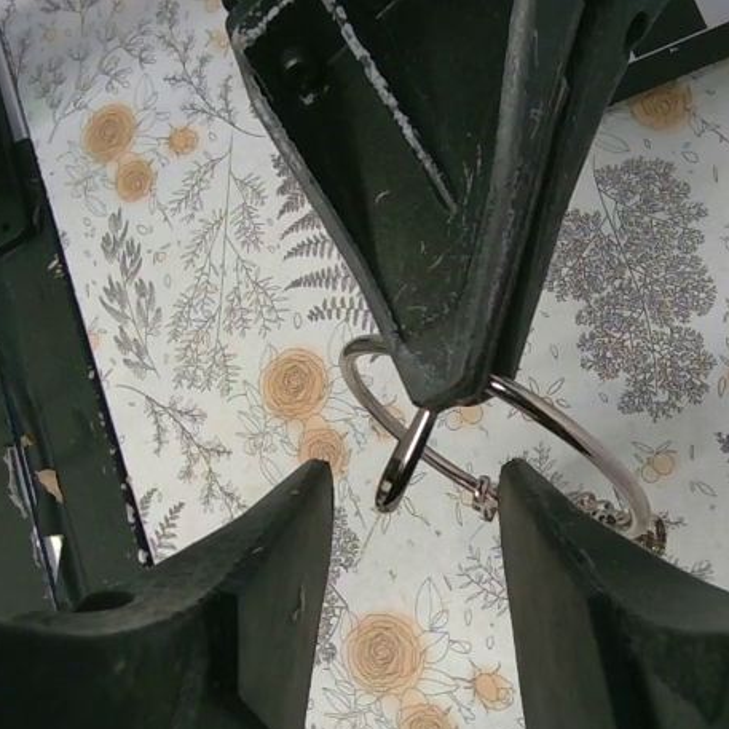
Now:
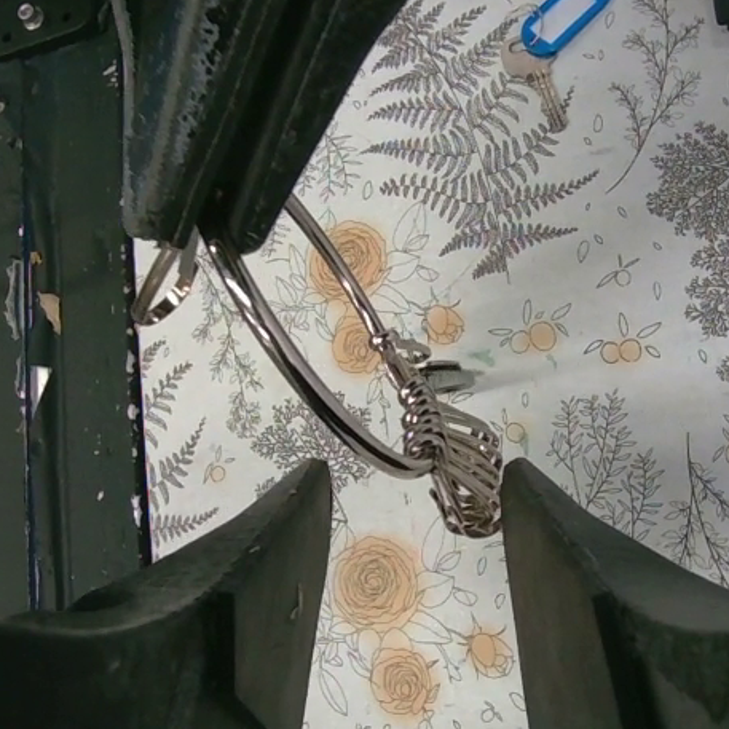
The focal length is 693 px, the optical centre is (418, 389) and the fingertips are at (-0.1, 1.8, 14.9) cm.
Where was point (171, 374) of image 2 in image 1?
[168, 515]
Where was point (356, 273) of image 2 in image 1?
[305, 393]
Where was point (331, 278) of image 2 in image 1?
[284, 402]
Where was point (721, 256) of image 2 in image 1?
[598, 311]
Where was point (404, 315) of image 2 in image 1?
[353, 419]
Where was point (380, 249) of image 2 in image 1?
[320, 368]
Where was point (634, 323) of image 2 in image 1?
[542, 383]
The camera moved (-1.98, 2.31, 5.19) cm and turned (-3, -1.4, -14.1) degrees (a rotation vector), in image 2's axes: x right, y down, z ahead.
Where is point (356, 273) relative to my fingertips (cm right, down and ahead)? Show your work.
In image 1: (305, 393)
Lens distortion: small
Without the rotation = (305, 393) rotated by (3, 1.4, 14.1) degrees = (329, 332)
Shift in y = 332 - 273 = 59 px
Pixels from centre = 332 - 389 = -57 px
Depth = (focal length × move down - pixels from centre × move ahead) / shift = (693 × 2.31 - (-57) × 5.19) / 59 = (1600.83 - (-295.83)) / 59 = 1896.66 / 59 = 32.1 cm
Right of the camera = (x - centre x) × depth / focal length = (356 - 418) × 32.1 / 693 = -2.9 cm
Down from the camera = (y - centre y) × depth / focal length = (273 - 389) × 32.1 / 693 = -5.4 cm
Offset = (right, down, depth) - fingertips = (-2.9, -5.4, 32.1) - (-0.1, 1.8, 14.9) = (-2.8, -7.2, 17.2) cm
Between the fingers? no
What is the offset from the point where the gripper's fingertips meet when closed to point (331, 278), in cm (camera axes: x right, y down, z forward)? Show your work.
In image 1: (284, 402)
Lens distortion: small
Without the rotation = (284, 402) rotated by (3, 1.4, 14.1) degrees = (306, 335)
Shift in y = 335 - 278 = 57 px
Pixels from centre = 335 - 389 = -54 px
Depth = (focal length × move down - pixels from centre × move ahead) / shift = (693 × 2.31 - (-54) × 5.19) / 57 = (1600.83 - (-280.26)) / 57 = 1881.09 / 57 = 33.0 cm
Right of the camera = (x - centre x) × depth / focal length = (331 - 418) × 33.0 / 693 = -4.1 cm
Down from the camera = (y - centre y) × depth / focal length = (278 - 389) × 33.0 / 693 = -5.3 cm
Offset = (right, down, depth) - fingertips = (-4.1, -5.3, 33.0) - (-0.1, 1.8, 14.9) = (-4.0, -7.1, 18.1) cm
Between the fingers? no
